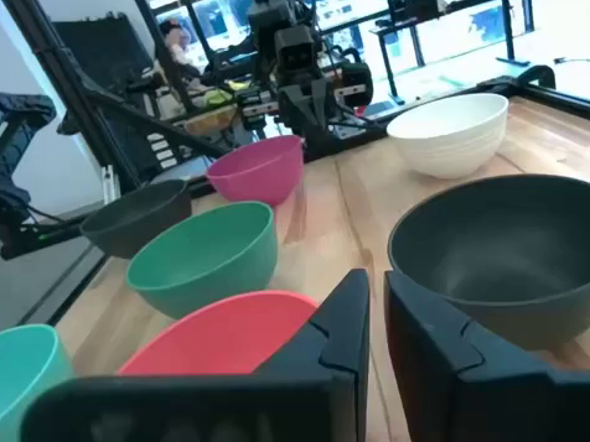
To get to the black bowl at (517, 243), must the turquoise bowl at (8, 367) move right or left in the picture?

right

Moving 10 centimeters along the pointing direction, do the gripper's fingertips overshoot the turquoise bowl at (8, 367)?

no

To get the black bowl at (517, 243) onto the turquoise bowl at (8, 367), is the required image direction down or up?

down

